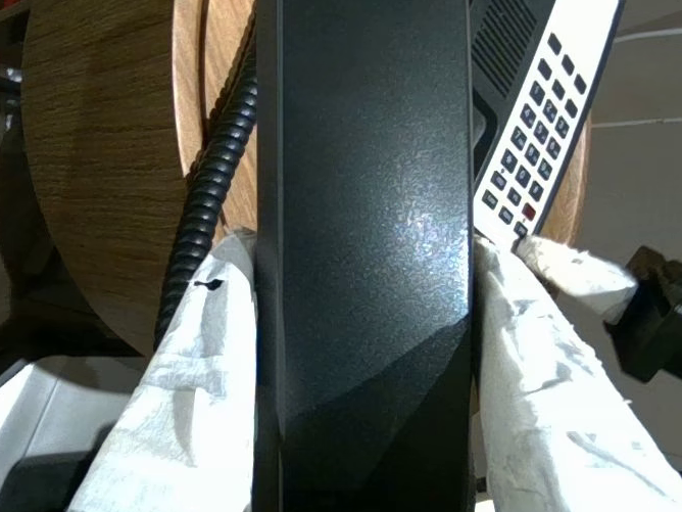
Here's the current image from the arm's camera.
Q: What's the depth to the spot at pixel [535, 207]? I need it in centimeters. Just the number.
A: 43.0
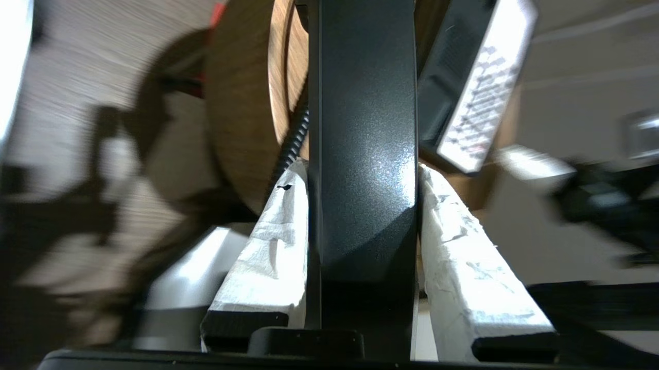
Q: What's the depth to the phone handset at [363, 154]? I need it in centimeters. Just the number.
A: 9.1
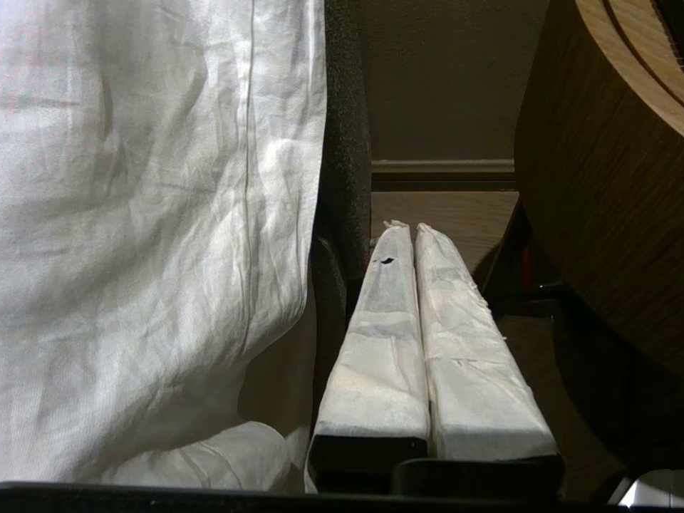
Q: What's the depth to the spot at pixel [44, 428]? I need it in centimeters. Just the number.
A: 13.4
